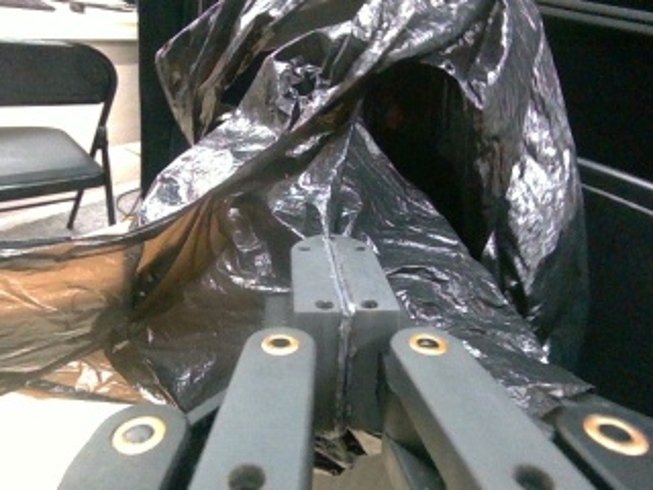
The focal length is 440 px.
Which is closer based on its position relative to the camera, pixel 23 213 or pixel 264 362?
pixel 264 362

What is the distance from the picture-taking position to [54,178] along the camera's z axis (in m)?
1.16

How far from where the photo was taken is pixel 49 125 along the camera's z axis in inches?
58.18

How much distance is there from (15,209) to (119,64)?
0.69 m

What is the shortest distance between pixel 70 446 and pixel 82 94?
1.08 metres

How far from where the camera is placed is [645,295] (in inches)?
10.74

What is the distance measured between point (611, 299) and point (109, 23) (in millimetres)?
1821

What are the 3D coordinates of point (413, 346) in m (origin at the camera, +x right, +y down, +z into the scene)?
(0.014, 0.016, 0.073)

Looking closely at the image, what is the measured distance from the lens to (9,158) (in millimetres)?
1157

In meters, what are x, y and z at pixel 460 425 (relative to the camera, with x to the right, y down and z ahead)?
(0.016, 0.022, 0.056)

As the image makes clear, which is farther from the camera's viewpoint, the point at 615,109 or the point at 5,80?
the point at 615,109

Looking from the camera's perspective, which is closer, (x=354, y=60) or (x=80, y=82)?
(x=354, y=60)

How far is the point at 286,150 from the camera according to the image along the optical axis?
5.64 inches

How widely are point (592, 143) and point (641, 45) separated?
223mm

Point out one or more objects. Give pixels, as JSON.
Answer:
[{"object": "bag", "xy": [384, 184]}]

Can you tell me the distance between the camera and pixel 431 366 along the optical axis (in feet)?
0.22

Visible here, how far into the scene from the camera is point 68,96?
1.10 metres

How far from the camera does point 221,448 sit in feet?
0.17
